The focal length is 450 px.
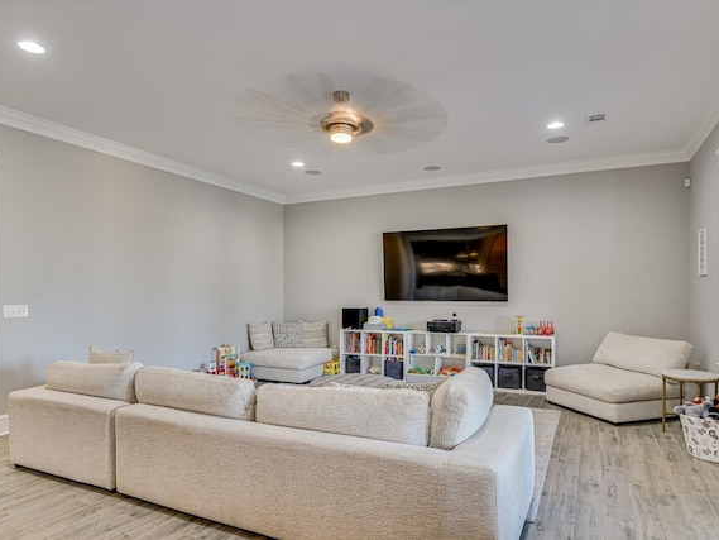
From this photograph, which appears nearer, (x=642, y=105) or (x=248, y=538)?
(x=248, y=538)

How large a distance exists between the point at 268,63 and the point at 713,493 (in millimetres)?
4006

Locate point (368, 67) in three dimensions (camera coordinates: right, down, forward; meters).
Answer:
(0.06, -1.39, 3.11)

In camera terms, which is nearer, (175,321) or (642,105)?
(642,105)

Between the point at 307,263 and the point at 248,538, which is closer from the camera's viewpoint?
the point at 248,538

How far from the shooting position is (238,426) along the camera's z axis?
2389 millimetres

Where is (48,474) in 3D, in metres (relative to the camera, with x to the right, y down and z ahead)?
(-2.15, 1.42, 3.23)

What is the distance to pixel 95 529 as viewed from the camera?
2496 millimetres

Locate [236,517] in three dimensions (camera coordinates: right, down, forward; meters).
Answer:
(-0.63, 1.28, 2.36)

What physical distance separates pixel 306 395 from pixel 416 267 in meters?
4.20

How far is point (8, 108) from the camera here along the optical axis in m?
3.88

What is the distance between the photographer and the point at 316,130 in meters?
4.30

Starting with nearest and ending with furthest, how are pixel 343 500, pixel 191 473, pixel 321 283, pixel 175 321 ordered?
pixel 343 500 < pixel 191 473 < pixel 175 321 < pixel 321 283

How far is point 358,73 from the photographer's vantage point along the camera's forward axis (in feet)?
10.5

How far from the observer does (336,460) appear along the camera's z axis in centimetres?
208

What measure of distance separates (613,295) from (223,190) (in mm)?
5182

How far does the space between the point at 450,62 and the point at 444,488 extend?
257 centimetres

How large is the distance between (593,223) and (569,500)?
3.67 meters

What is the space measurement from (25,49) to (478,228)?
4.79 metres

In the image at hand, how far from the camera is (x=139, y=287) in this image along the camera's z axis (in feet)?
16.8

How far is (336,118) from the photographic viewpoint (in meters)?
3.61

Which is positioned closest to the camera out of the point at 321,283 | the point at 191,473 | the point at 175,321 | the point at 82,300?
the point at 191,473

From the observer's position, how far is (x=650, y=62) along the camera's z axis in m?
2.95
